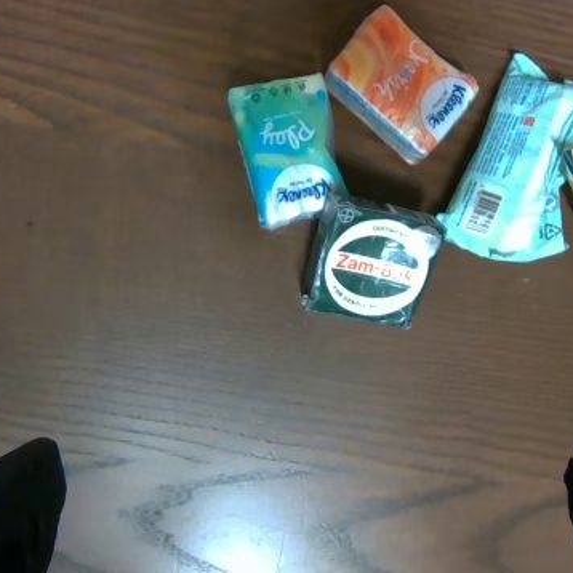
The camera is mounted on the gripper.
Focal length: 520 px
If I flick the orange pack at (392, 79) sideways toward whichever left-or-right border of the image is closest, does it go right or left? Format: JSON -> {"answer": "right"}
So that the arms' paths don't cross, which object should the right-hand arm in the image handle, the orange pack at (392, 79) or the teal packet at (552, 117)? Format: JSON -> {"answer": "the teal packet"}
